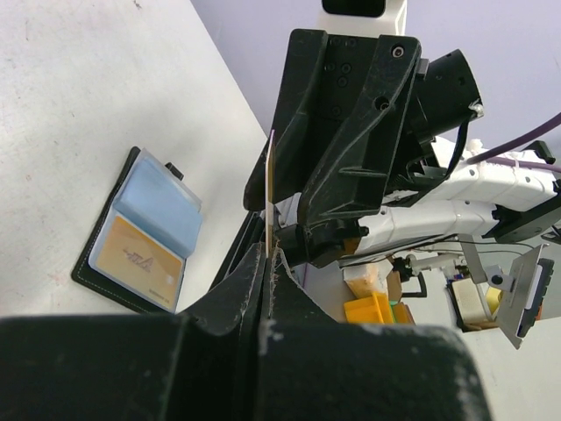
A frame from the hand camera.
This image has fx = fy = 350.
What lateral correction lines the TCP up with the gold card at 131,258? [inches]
left 4.9

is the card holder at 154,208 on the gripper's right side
No

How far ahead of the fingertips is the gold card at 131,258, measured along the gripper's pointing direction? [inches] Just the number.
3.0

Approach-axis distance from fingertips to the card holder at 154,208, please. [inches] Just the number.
5.3

